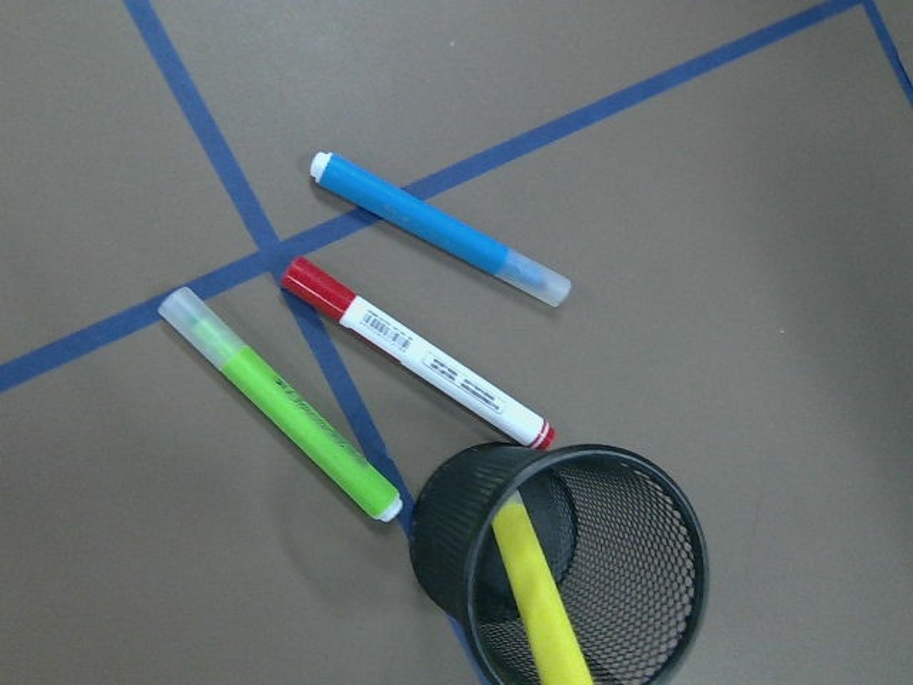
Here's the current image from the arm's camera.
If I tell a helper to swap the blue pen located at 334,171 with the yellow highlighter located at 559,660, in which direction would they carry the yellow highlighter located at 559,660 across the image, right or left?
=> Left.
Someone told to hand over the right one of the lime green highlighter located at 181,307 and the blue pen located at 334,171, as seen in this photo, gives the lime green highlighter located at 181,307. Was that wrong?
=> Yes.
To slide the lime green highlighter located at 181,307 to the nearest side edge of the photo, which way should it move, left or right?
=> Left.
